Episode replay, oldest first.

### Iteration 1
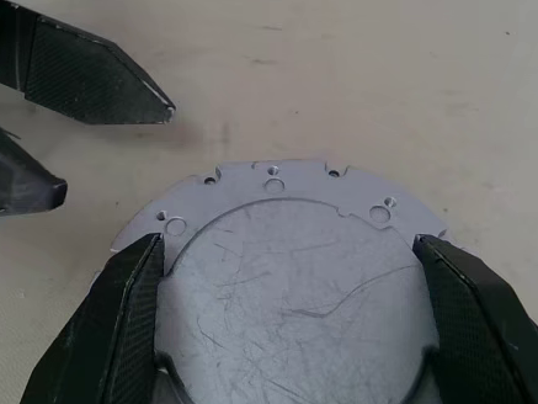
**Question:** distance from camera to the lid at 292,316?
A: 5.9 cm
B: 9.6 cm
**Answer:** B


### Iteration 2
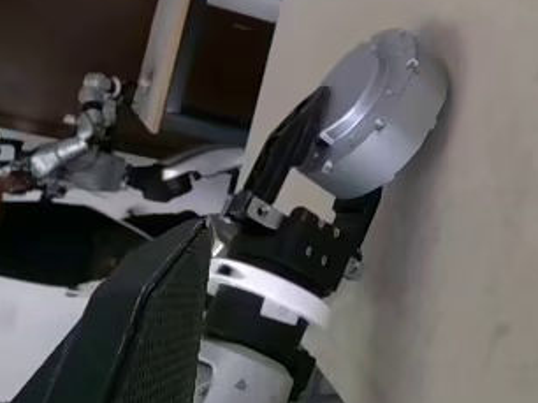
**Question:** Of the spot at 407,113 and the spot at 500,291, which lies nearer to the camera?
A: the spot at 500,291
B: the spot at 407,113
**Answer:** A

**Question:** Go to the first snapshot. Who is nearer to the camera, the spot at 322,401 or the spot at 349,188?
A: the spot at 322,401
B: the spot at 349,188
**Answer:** A

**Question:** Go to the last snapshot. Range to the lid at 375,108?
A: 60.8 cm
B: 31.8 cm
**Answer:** B

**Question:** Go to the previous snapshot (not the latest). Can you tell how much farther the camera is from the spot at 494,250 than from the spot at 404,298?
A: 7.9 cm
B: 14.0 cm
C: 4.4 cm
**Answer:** C

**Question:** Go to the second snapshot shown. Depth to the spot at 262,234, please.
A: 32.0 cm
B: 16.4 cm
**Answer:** A

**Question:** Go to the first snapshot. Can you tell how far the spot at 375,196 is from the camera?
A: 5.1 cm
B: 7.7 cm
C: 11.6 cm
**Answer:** C

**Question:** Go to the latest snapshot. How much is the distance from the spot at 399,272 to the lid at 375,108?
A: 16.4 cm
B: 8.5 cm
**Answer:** B

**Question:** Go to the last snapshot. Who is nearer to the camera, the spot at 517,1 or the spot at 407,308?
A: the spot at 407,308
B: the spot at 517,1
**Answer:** B

